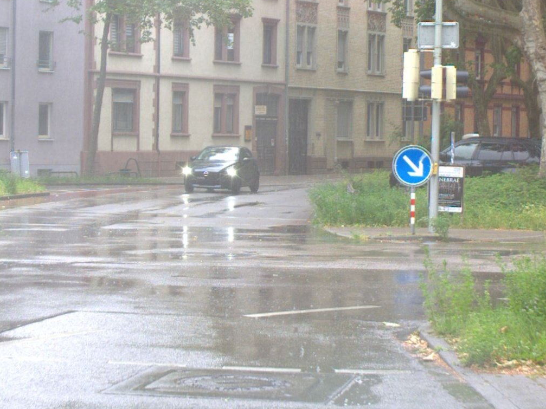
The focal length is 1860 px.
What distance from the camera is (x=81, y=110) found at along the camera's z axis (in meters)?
74.4

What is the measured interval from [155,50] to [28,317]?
64005 millimetres

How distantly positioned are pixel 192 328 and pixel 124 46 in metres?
56.7

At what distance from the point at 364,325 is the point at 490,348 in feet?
60.4

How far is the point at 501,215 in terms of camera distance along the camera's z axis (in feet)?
117

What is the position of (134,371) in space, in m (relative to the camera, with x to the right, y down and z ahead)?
(-0.87, 1.04, 11.66)

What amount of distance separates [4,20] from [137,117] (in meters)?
10.5

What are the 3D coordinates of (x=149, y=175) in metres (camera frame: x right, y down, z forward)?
(-4.80, -1.13, 71.93)

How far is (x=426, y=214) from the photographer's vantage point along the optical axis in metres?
30.1

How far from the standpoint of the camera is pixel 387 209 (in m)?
35.2

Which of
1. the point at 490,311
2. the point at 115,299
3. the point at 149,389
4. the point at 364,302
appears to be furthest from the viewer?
the point at 364,302

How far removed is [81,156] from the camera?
2929 inches

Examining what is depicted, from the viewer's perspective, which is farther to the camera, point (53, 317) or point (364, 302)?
point (364, 302)

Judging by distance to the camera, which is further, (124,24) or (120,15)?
(120,15)

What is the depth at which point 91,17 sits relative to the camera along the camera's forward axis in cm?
6752

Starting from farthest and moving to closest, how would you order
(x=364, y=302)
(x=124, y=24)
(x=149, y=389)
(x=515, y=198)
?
(x=124, y=24)
(x=515, y=198)
(x=364, y=302)
(x=149, y=389)

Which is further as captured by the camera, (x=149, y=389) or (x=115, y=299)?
(x=115, y=299)

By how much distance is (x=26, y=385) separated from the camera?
10.8m

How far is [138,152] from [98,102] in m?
3.39

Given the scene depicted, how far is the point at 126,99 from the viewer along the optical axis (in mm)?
76810

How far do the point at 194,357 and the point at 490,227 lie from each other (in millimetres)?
22722

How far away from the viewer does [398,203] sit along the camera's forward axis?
35302 millimetres

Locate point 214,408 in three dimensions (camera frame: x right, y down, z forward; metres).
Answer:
(-0.32, 1.11, 10.22)
